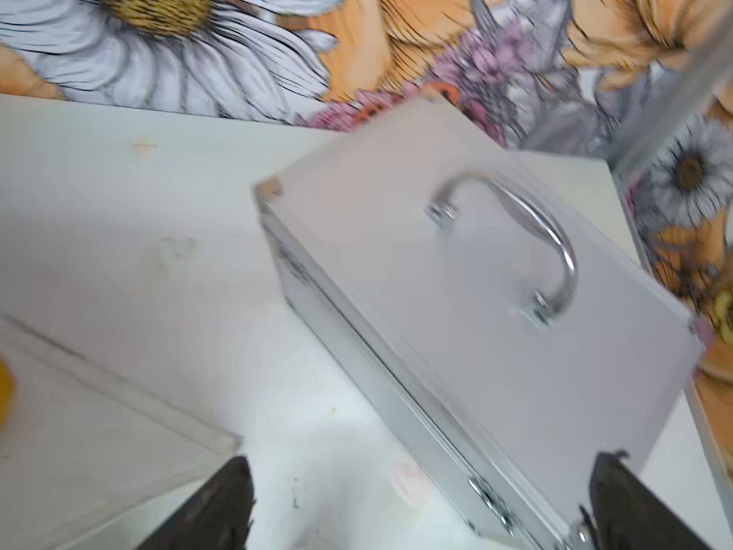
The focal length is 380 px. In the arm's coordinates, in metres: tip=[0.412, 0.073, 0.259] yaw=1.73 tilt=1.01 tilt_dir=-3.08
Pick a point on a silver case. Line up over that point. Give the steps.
Silver case: pixel (445, 310)
Spot straight below the gripper: (373, 487)
Gap right in the picture ≈ 0.028 m
Gap up in the picture ≈ 0.080 m
Picture right, in the arm's axes = (cos(yaw), sin(yaw)) = (cos(1.73), sin(1.73)) = (-0.159, 0.987)
Picture up, in the arm's axes = (-sin(yaw), cos(yaw)) = (-0.987, -0.159)
Move = gap right * picture right + gap up * picture up = 0.028 * (-0.159, 0.987) + 0.080 * (-0.987, -0.159) = (-0.083, 0.015) m
Goal = tip + move = (0.412, 0.073) + (-0.083, 0.015) = (0.329, 0.088) m
Distance to move = sqrt((-0.083)^2 + 0.015^2) = 0.084 m
Lined up before moving (within 0.02 m)? 0.084 >= 0.02, so no
